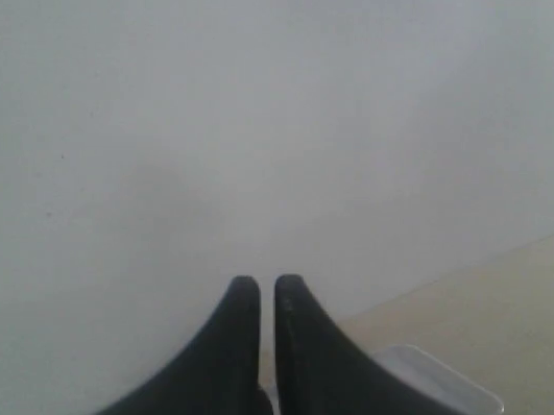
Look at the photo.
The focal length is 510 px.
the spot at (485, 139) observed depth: 864 mm
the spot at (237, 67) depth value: 613 mm
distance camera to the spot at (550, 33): 877 mm
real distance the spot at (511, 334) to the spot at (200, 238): 436 mm
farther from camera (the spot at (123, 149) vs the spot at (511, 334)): the spot at (511, 334)
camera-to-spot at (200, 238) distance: 650 mm
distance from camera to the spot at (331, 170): 724 mm
